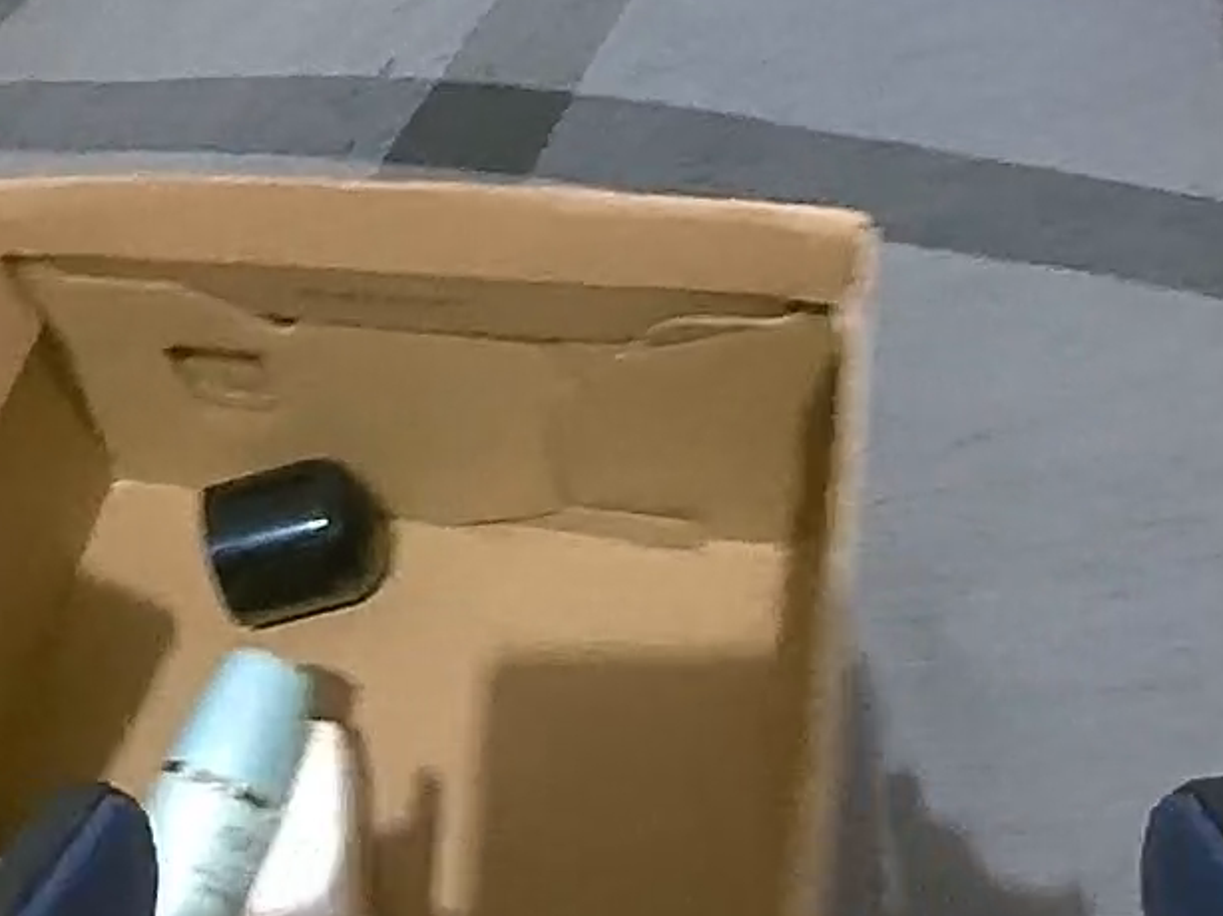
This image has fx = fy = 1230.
If you swept your gaze across the photo from one side edge to the other, which edge, right or left, should you start from to reach the light blue bottle at x=224, y=813 as early as possible? Left.
Suppose the black cap at x=283, y=534 and a cup placed at the exact middle of the image trade positions. Which way does the black cap at x=283, y=534 travel, right or left? Right.
